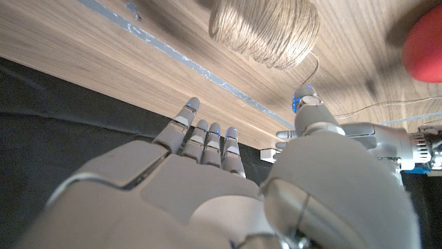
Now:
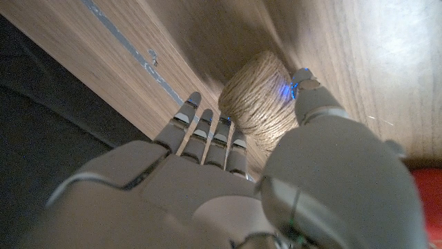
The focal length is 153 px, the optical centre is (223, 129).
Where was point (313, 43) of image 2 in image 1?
out of view
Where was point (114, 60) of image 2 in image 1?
[96, 38]
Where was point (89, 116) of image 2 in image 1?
[97, 113]
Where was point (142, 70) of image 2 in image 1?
[127, 35]
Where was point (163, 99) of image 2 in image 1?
[159, 60]
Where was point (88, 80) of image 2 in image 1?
[79, 77]
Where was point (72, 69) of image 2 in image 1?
[59, 72]
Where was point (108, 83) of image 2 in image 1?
[99, 71]
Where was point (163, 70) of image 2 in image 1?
[149, 24]
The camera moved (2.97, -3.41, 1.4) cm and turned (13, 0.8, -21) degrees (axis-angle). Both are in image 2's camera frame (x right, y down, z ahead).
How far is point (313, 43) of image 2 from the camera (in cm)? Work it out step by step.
Match in image 1: out of view, so can't triangulate
Depth: about 13.4 cm
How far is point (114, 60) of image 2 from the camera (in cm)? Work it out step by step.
Match in image 1: (96, 38)
Lens distortion: small, but non-square pixels can throw off triangulation
Depth: about 26.3 cm
